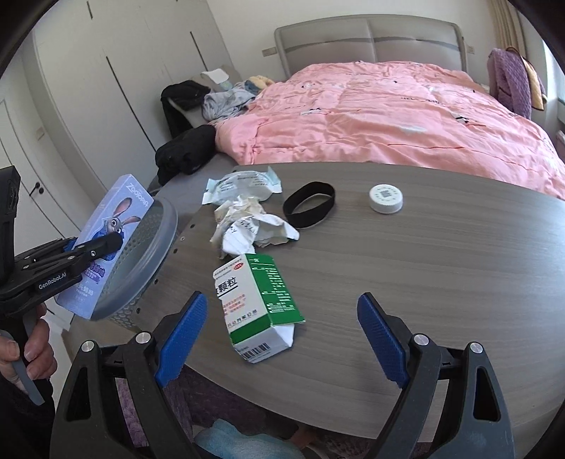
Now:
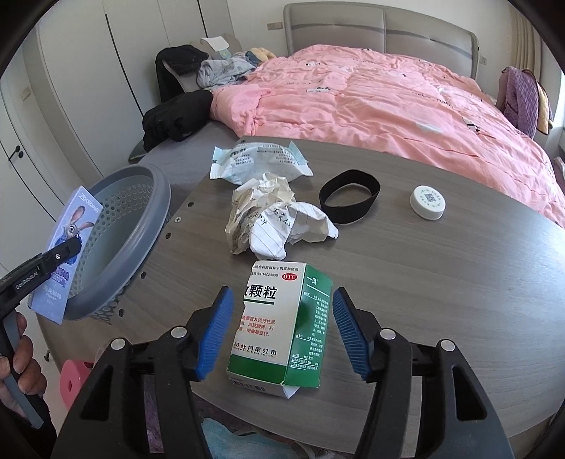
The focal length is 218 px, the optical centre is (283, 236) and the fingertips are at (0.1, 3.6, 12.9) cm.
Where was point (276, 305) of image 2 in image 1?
[239, 286]
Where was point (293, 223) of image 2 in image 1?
[257, 230]
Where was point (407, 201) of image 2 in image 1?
[367, 201]
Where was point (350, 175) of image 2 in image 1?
[311, 187]
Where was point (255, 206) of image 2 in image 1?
[231, 221]
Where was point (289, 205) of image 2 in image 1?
[252, 216]
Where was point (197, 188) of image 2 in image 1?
[197, 212]
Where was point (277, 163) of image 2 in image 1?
[254, 186]
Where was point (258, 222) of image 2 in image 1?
[228, 231]
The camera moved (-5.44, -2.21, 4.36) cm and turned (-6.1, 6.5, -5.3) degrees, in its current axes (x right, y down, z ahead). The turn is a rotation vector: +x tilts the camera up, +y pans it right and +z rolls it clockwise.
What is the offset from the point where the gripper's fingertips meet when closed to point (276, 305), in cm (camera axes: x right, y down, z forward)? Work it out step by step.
Same point in image 1: (239, 286)
Lens distortion: small
Corrected for the turn = (239, 286) rotated by (6.1, -6.5, 5.3) degrees = (210, 258)
Shift in x = 210 - 276 = -66 px
Pixels from centre = 210 - 283 = -73 px
Depth = (focal length * move right - pixels from centre * move ahead) / shift = (218 * (-5.44) - (-73) * 4.36) / (-66) = (-1185.92 - (-318.28)) / (-66) = -867.64 / (-66) = 13.1 cm
Right of the camera ~ -0.4 cm
Down from the camera ~ 4.4 cm
From the fingertips = (right, down, depth) - fingertips = (-0.4, 4.4, 13.1) - (0.1, 3.6, 12.9) = (-0.5, 0.8, 0.2) cm
Between the fingers? yes
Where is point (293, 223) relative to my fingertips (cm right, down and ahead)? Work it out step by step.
Same point in image 1: (257, 230)
Lens distortion: small
Corrected for the turn = (257, 230) rotated by (6.1, -6.5, 5.3) degrees = (233, 203)
Shift in x = 233 - 293 = -60 px
Pixels from centre = 233 - 283 = -50 px
Depth = (focal length * move right - pixels from centre * move ahead) / shift = (218 * (-5.44) - (-50) * 4.36) / (-60) = (-1185.92 - (-218)) / (-60) = -967.92 / (-60) = 16.1 cm
Right of the camera = (x - centre x) * depth / focal length = (293 - 283) * 16.1 / 218 = 0.7 cm
Down from the camera = (y - centre y) * depth / focal length = (223 - 236) * 16.1 / 218 = -1.0 cm
From the fingertips = (right, down, depth) - fingertips = (0.7, -1.0, 16.1) - (0.1, 3.6, 12.9) = (0.6, -4.6, 3.2) cm
Between the fingers? no
